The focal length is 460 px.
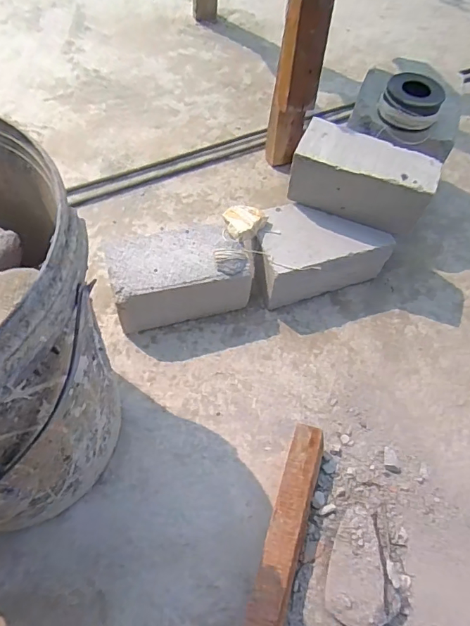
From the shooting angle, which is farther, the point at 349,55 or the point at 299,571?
the point at 349,55

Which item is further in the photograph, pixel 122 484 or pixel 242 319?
pixel 242 319

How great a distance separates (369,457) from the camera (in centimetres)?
62.7

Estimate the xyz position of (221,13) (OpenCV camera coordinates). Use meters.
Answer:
(-0.034, -0.793, 1.227)

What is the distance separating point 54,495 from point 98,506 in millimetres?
82

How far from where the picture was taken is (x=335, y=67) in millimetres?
1135

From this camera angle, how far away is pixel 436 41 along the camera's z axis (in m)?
1.216

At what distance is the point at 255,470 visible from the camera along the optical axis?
615 mm

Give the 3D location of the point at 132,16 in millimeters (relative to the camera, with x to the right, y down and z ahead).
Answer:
(-263, -762, 1193)

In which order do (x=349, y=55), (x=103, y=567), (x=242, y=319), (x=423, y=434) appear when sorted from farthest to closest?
(x=349, y=55), (x=242, y=319), (x=423, y=434), (x=103, y=567)

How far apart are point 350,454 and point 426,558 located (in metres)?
0.146

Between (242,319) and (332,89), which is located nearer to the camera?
(242,319)

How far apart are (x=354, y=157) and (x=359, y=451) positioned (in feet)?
1.331

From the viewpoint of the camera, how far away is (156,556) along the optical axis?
0.548m

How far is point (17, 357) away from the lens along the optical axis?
0.292m

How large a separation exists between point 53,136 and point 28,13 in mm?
506

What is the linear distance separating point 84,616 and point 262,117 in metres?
0.933

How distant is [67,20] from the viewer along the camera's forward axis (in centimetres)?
116.8

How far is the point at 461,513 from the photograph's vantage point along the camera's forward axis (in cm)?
59.2

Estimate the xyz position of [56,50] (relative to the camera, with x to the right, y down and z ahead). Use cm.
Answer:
(-42.2, -62.0, 109.8)

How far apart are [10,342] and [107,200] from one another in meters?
0.623

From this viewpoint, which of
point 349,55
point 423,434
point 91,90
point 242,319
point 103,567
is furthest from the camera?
point 349,55

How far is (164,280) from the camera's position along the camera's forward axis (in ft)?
2.086
